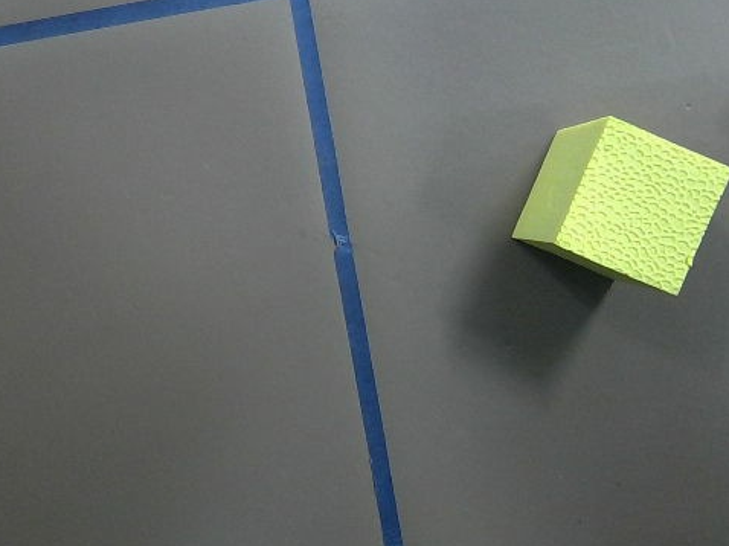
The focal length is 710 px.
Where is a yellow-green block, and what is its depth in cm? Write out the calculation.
Location: (624, 200)
Opposite edges: (542, 168), (702, 236)
Span in pixels = √((702 - 542)² + (236 - 168)²) = 174 px
Real span ≈ 8.0 cm
Depth = focal length × real span / span in pixels = 710 × 8.0 / 174 = 32.6 cm
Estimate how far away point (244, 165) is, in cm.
36.6
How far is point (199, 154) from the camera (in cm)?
36.6
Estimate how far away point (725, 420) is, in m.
0.376
